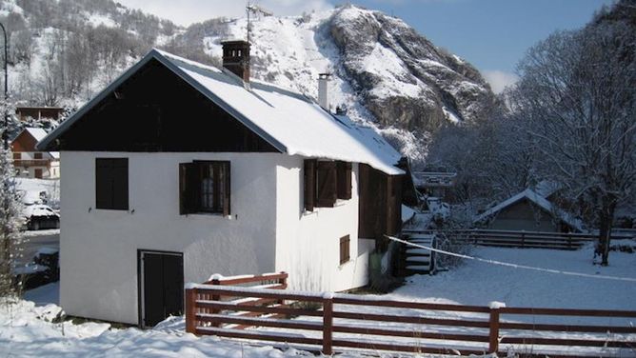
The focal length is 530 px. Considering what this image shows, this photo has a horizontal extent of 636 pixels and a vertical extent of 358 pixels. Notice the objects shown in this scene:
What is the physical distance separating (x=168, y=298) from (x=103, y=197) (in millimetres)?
3407

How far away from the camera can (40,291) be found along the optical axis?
1944 cm

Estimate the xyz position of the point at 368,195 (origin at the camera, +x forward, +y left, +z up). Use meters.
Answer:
(20.69, -2.00, -0.65)

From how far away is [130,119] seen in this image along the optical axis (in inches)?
572

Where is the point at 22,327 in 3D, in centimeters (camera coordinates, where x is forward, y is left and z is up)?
(909, 509, -255)

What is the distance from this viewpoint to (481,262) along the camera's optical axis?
25.5 metres

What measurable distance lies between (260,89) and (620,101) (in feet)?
58.7

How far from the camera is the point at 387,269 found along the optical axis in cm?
2259

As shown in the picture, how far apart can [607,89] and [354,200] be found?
14.2 meters

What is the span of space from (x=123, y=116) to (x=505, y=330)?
38.0 feet

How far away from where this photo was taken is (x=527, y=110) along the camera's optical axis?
34000mm

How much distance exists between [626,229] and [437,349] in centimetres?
2915

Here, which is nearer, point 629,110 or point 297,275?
point 297,275

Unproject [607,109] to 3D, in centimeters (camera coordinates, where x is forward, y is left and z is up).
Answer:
(2483, -1363, 329)

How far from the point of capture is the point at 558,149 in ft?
87.4

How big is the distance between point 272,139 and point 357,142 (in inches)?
332

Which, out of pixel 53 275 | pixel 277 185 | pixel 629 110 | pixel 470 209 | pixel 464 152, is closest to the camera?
pixel 277 185

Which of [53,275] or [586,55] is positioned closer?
[53,275]

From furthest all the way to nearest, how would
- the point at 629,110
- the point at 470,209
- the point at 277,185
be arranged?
1. the point at 470,209
2. the point at 629,110
3. the point at 277,185

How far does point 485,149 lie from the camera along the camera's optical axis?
53938mm

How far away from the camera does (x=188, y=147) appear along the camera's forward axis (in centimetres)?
1391

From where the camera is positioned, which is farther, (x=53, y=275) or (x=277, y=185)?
(x=53, y=275)

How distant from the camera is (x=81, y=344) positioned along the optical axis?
26.7 feet
